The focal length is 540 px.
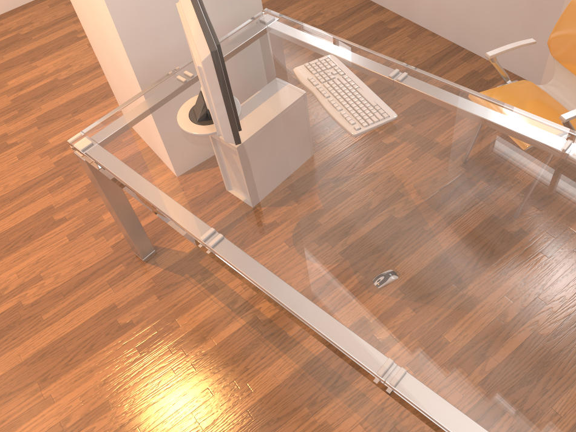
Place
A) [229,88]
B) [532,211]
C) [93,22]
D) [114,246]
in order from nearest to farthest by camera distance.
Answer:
[532,211] < [229,88] < [93,22] < [114,246]

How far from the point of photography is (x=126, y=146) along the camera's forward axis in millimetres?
1989

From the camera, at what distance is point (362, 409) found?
2.02 meters

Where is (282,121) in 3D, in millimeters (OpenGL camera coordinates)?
(-20, 348, -1971)

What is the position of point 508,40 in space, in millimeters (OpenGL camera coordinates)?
(1250, 996, -3033)

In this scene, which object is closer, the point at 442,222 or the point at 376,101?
the point at 442,222

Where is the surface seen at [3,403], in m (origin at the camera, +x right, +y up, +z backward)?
(-1.16, -0.77, -2.22)

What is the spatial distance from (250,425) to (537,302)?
45.9 inches

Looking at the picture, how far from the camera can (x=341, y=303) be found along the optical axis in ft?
4.81

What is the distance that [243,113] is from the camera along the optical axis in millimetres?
2027

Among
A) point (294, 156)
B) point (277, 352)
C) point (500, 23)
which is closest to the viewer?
point (294, 156)

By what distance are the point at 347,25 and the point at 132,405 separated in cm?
274

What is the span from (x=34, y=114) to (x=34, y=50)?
0.78 m

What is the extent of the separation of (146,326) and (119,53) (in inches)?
47.7

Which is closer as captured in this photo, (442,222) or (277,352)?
(442,222)

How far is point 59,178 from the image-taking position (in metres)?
3.04

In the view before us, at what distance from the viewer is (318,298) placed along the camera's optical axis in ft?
4.87

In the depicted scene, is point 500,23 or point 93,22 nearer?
point 93,22

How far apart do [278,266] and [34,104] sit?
2674 millimetres

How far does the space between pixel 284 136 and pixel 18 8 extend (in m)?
3.56

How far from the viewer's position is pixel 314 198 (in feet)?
5.63

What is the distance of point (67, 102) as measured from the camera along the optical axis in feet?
11.4

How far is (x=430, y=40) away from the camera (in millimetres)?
3431
